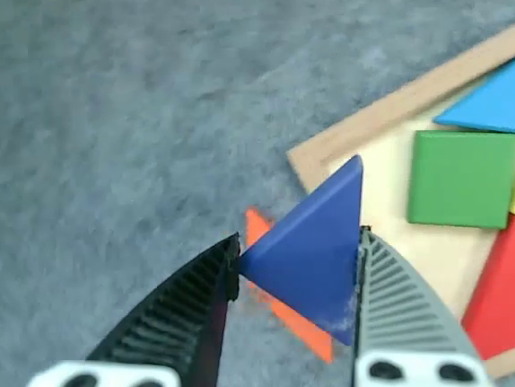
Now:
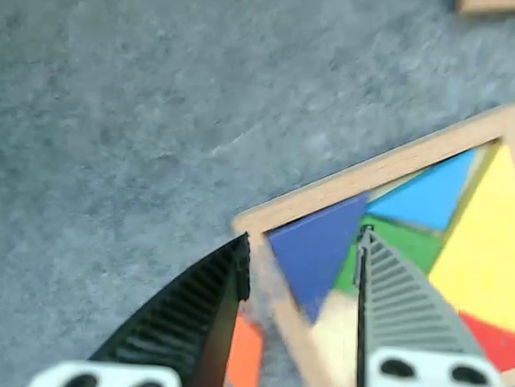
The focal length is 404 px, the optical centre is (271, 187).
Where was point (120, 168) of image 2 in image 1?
[166, 112]
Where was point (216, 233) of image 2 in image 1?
[269, 172]
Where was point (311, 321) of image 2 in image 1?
hidden
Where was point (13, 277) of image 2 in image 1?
[63, 242]
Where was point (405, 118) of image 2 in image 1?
[468, 19]
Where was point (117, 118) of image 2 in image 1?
[160, 60]
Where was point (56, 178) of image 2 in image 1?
[103, 130]
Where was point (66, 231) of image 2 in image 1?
[115, 186]
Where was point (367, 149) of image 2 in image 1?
[428, 59]
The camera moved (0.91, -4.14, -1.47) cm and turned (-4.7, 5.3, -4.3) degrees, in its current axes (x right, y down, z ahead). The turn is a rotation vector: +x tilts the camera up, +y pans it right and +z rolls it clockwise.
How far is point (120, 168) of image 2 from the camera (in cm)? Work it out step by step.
Same point in image 1: (166, 112)
Lens distortion: small
With the camera's turn undone = (166, 112) rotated by (4.7, -5.3, 4.3) degrees = (130, 65)
Disparity in y = 65 - 168 = -103 px
Pixels from centre = 65 - 187 = -122 px
Depth = (focal length * move down - pixels from centre * move ahead) / disparity = (404 * (-4.14) - (-122) * (-1.47)) / (-103) = (-1672.56 - 179.34) / (-103) = -1851.9 / (-103) = 18.0 cm
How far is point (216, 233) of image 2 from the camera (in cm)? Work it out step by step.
Same point in image 1: (269, 172)
Lens distortion: small
With the camera's turn undone = (269, 172) rotated by (4.7, -5.3, 4.3) degrees = (234, 137)
Disparity in y = 137 - 233 = -96 px
Pixels from centre = 137 - 187 = -50 px
Depth = (focal length * move down - pixels from centre * move ahead) / disparity = (404 * (-4.14) - (-50) * (-1.47)) / (-96) = (-1672.56 - 73.5) / (-96) = -1746.06 / (-96) = 18.2 cm
